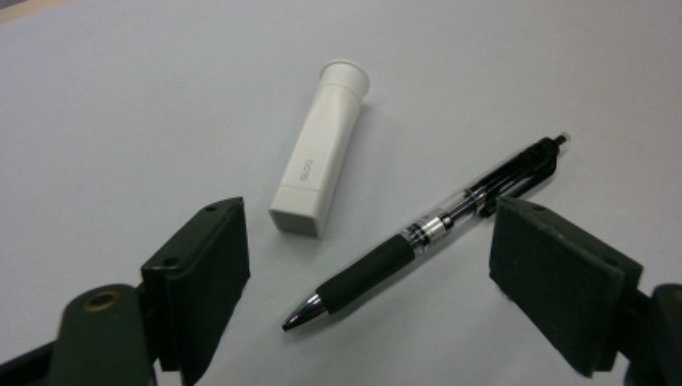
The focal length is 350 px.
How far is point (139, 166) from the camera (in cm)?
17.7
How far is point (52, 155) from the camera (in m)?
0.18
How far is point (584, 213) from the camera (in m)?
0.15
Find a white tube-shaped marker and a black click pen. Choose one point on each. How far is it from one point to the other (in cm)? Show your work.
White tube-shaped marker: at (317, 164), depth ≈ 14.4 cm
Black click pen: at (427, 234), depth ≈ 13.5 cm
Offset in the image plane ≈ 5.1 cm
Depth offset = 14.4 − 13.5 = 0.9 cm
Straight-line distance = √(offset in the image plane² + depth offset²) = √(5.1² + 0.9²) = 5.2 cm
